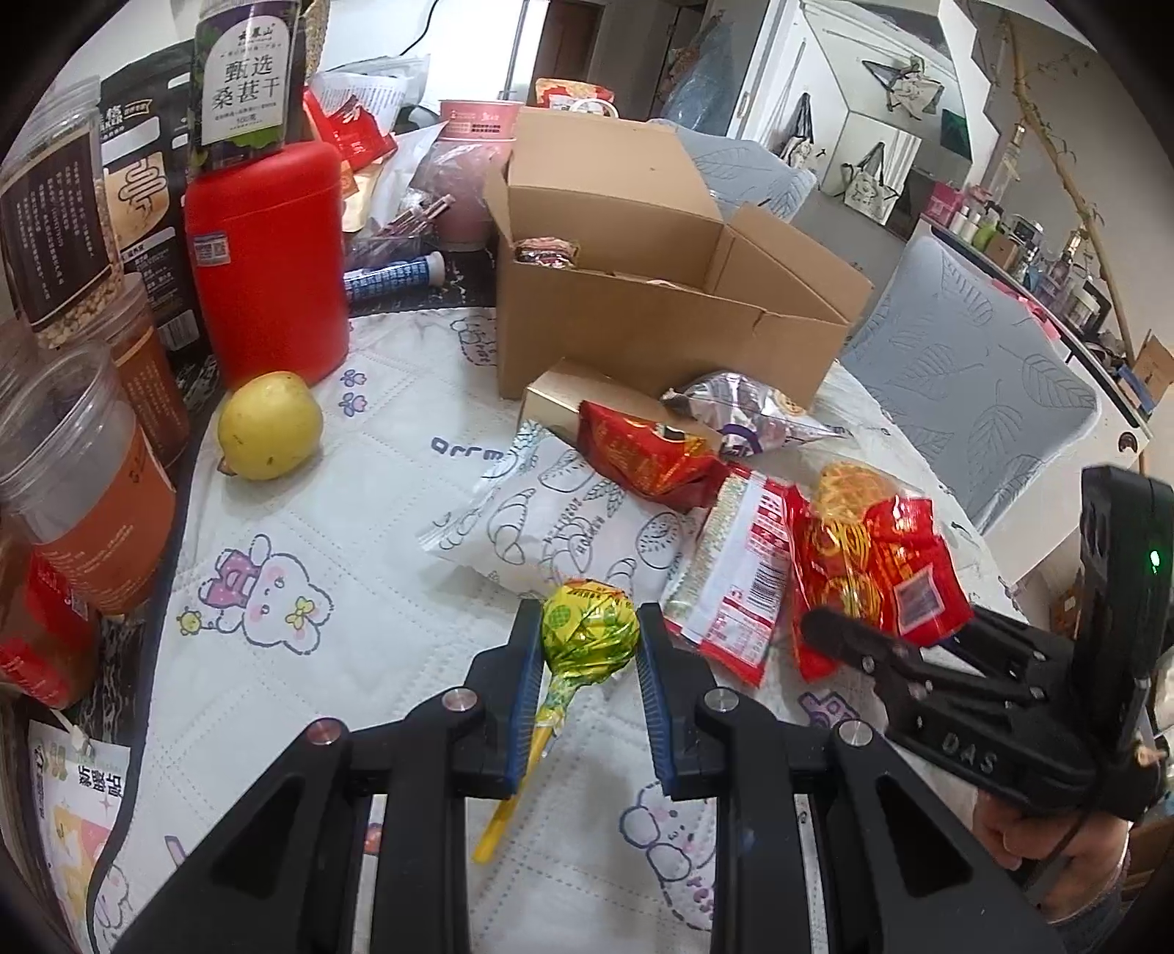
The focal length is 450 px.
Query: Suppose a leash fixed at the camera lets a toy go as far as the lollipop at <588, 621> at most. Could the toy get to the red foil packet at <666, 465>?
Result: no
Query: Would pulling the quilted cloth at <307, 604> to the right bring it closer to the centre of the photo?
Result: yes
